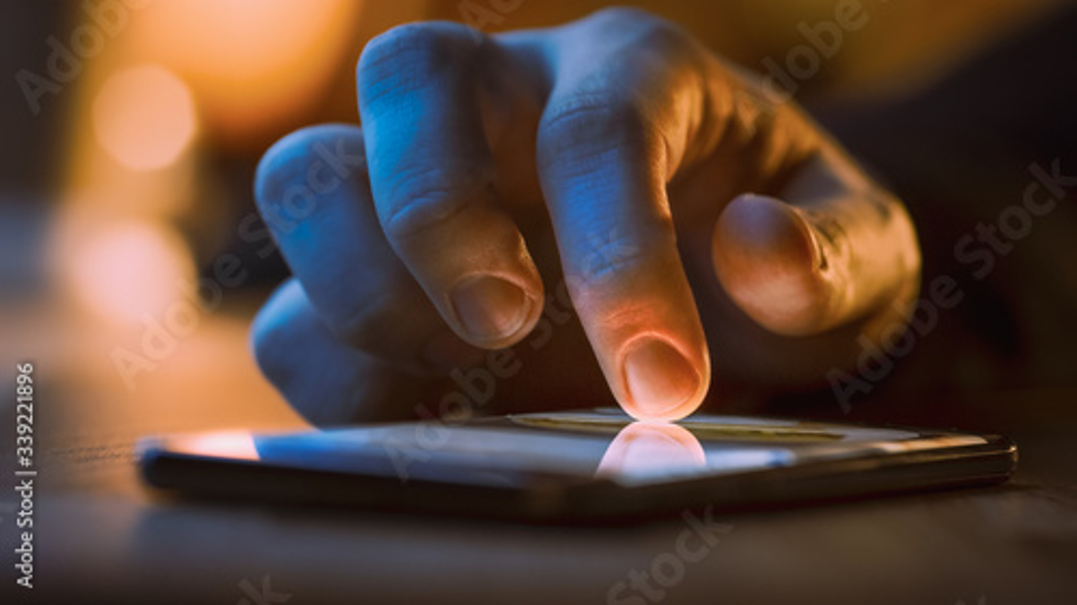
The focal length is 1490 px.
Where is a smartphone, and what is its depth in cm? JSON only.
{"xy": [571, 461], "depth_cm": 21.8}
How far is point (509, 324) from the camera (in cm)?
28.4
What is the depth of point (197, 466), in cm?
22.8
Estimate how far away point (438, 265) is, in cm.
28.4
